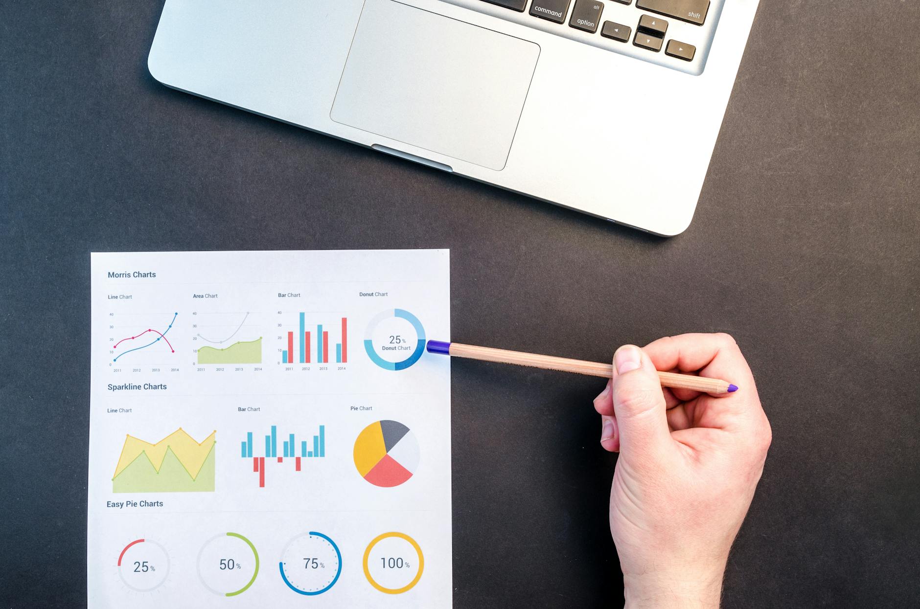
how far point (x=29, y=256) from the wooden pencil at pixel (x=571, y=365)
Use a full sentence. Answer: The vector from point (x=29, y=256) to the wooden pencil at pixel (x=571, y=365) has a length of 33.7 cm.
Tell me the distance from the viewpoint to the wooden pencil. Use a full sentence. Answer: Relative to the camera, the wooden pencil sits at a depth of 43.2 cm.
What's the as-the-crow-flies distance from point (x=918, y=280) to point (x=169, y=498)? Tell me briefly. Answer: The distance from point (x=918, y=280) to point (x=169, y=498) is 46.9 cm.
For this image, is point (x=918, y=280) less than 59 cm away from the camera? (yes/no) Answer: Yes.
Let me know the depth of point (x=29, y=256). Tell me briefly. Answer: Point (x=29, y=256) sits 47.2 cm from the camera.
